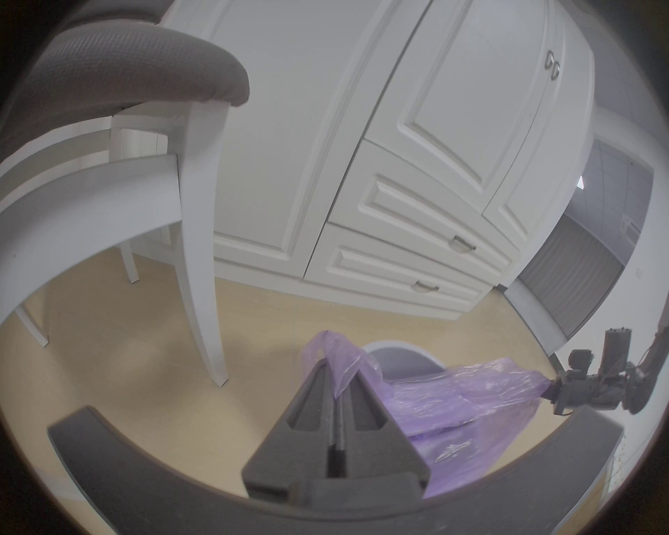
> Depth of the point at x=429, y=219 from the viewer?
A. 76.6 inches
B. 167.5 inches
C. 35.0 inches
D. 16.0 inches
D. 16.0 inches
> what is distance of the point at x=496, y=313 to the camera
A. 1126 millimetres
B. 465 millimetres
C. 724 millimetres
A. 1126 millimetres
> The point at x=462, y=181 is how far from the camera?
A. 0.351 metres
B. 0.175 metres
A. 0.351 metres
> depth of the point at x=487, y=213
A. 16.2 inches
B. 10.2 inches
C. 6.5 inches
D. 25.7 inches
A. 16.2 inches
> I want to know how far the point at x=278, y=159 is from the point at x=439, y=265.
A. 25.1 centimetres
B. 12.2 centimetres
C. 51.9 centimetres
C. 51.9 centimetres
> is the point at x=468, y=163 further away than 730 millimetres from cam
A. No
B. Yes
A. No
